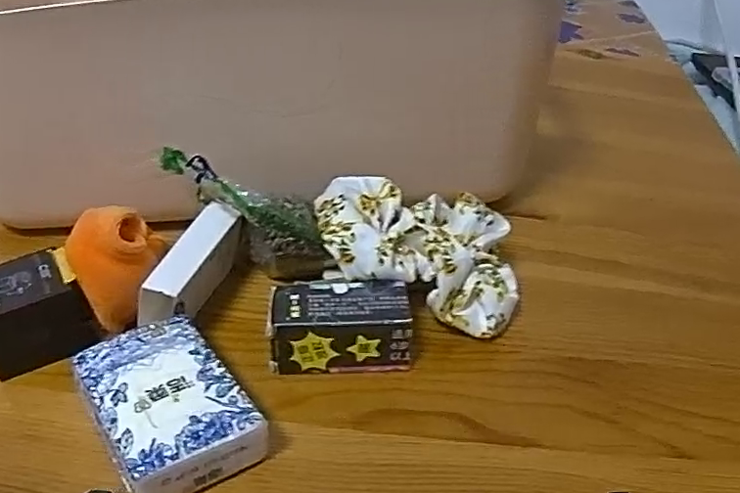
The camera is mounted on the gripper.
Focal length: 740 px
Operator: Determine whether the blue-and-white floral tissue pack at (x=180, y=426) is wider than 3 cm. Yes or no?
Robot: Yes.
